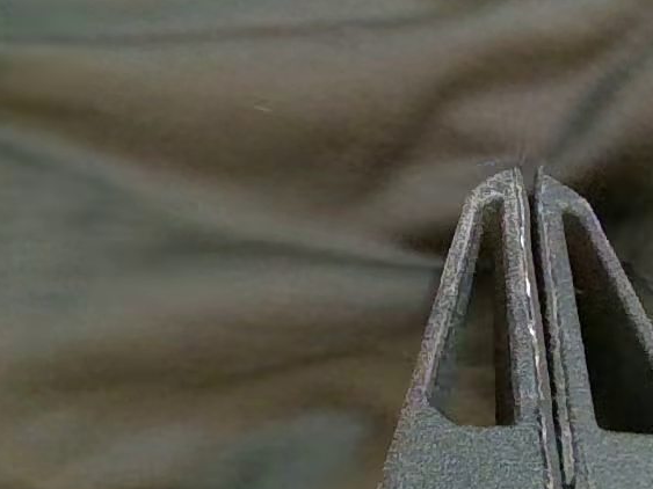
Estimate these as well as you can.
> From where this photo was taken, how far away is the cloth at [181, 144]?
5.5 inches.
> How far from the camera would you say the point at [354, 132] is?
5.5 inches.
> In the actual world, the point at [295, 305] is how far from the cloth at [181, 144]?
1.4 inches.
> Tell me if the point at [295, 305] is beyond 2 inches from the camera. Return a boolean.
True
> How far off is the point at [354, 132] from the point at [636, 26]?
2.4 inches.
> Give me the depth of the point at [356, 133].
5.5 inches.
> How far off is the point at [227, 141] from whoever took this picture?
5.5 inches.
